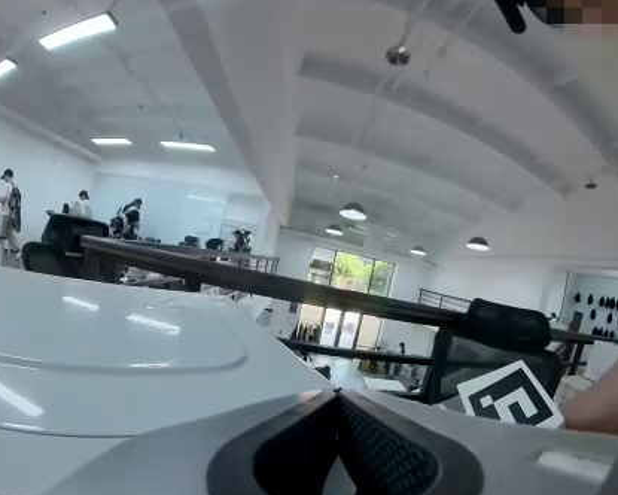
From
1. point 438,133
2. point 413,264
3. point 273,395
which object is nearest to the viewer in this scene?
point 273,395

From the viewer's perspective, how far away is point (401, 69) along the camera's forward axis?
2.41m

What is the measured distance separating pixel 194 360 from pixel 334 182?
5.67 meters

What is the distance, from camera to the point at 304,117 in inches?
149.76

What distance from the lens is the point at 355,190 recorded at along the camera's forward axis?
215.85 inches

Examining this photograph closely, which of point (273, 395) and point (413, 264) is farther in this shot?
point (413, 264)

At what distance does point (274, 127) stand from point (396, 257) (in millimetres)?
4578

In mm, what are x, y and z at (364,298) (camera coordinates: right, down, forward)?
(214, 201, 844)

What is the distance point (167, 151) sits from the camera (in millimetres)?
5010

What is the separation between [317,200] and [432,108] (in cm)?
373.4

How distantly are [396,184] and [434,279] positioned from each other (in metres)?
2.97

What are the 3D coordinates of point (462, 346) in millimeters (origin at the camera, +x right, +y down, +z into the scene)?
(640, 409, 753)

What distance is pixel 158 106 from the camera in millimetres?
3821

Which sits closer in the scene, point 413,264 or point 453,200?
point 453,200

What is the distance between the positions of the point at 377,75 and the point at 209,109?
301.4 cm

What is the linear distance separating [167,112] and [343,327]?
19.854ft

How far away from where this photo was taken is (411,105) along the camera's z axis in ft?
9.56

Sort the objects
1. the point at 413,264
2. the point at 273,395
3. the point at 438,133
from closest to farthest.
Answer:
the point at 273,395 → the point at 438,133 → the point at 413,264

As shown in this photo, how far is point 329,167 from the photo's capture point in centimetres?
509.7

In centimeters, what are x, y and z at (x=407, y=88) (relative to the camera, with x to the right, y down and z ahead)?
(129.6, -227.5, 268.0)

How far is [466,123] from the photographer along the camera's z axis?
280.1cm

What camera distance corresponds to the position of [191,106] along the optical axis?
380.9cm

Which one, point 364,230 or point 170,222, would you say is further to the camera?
point 364,230
